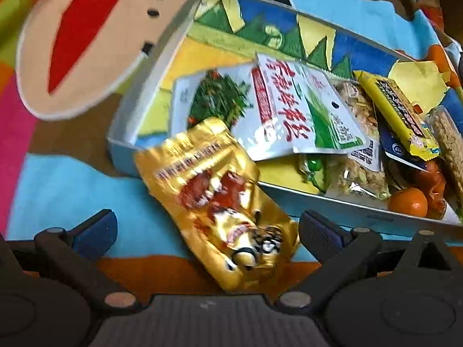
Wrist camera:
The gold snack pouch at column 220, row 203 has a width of 5.0 centimetres.
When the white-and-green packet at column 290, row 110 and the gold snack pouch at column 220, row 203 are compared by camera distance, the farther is the white-and-green packet.
